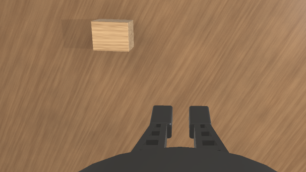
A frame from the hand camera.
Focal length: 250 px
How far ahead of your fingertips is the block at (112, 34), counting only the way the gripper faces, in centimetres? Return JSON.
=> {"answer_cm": 11.0}
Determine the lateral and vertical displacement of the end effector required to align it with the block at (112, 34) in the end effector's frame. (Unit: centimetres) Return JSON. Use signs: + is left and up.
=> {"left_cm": 6.3, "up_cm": 0.9}
